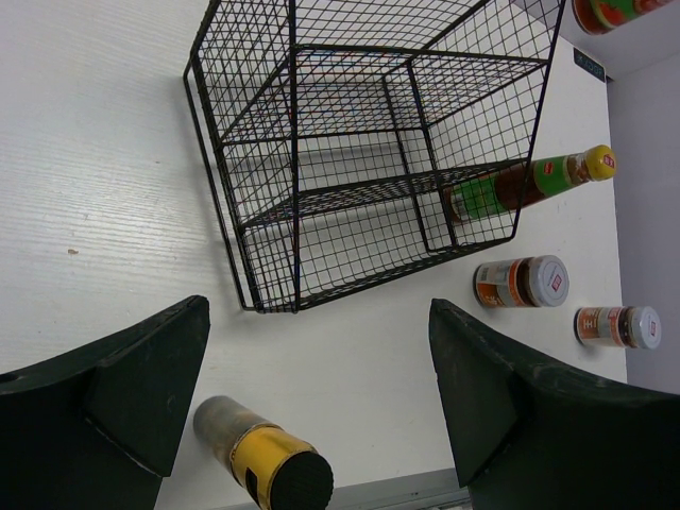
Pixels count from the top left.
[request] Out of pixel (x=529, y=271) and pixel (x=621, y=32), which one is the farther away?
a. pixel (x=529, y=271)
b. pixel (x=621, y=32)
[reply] b. pixel (x=621, y=32)
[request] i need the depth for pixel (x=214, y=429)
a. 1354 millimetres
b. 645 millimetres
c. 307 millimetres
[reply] c. 307 millimetres
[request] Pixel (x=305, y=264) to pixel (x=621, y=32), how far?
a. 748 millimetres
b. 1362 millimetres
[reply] a. 748 millimetres
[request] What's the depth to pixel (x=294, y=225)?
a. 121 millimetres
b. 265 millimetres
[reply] b. 265 millimetres
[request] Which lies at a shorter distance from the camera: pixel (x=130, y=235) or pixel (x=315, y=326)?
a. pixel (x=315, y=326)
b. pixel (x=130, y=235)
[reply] b. pixel (x=130, y=235)
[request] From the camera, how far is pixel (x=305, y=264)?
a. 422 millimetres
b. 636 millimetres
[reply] a. 422 millimetres
